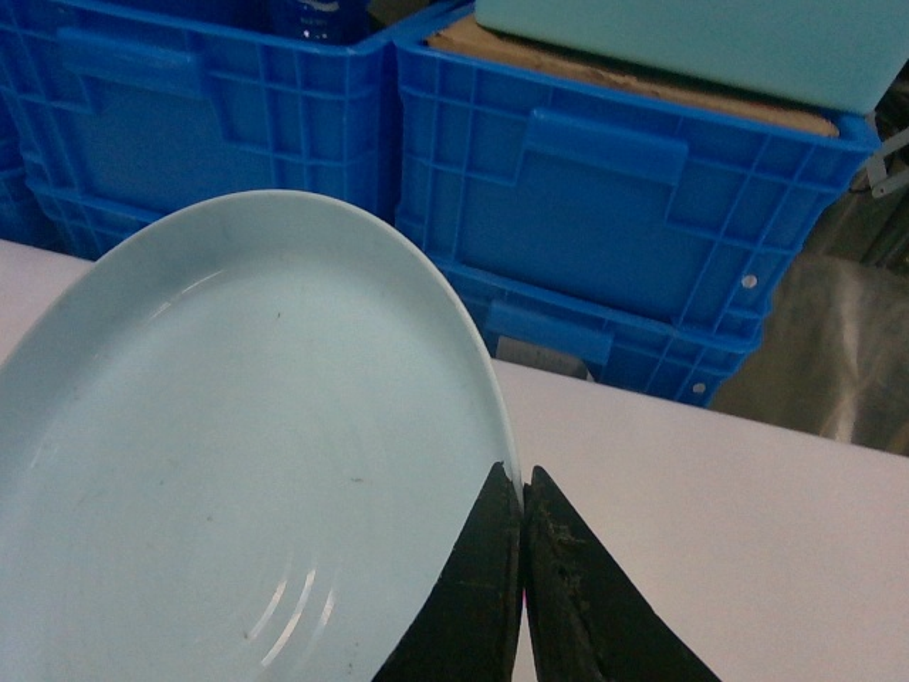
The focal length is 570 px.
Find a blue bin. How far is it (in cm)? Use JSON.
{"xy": [668, 212], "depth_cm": 39.2}
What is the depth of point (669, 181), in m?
0.37
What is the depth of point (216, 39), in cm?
36.5
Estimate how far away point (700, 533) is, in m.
0.37
